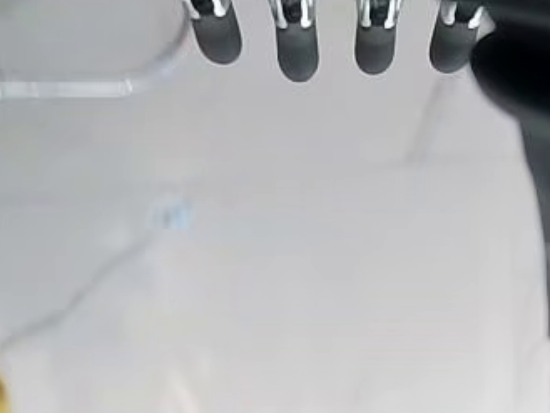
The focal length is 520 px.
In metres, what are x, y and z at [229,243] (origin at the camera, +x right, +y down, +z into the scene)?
(-0.062, 0.051, 0.761)

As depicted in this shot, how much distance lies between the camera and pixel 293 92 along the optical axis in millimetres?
763

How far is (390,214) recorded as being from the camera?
2.729ft

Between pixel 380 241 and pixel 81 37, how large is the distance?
511 mm

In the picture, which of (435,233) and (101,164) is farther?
(435,233)

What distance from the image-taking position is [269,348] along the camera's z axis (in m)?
0.80

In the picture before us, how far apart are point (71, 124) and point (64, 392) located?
336 mm

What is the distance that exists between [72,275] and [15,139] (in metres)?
0.18

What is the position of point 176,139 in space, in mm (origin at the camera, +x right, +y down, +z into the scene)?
(-130, -92, 725)

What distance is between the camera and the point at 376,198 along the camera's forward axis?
821 millimetres

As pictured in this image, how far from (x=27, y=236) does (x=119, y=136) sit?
0.16m

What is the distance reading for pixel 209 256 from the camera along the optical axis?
2.480 feet

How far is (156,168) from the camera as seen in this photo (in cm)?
72.3

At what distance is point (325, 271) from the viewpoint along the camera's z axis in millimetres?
809

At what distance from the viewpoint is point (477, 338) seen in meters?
0.91

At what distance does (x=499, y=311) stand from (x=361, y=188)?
380 millimetres

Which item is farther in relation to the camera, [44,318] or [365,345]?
[365,345]

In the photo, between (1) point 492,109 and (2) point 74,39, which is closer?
(2) point 74,39

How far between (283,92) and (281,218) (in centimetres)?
18.6

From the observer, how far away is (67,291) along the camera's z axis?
70.9 centimetres

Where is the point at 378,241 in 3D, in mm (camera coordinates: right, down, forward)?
(169, 57, 831)
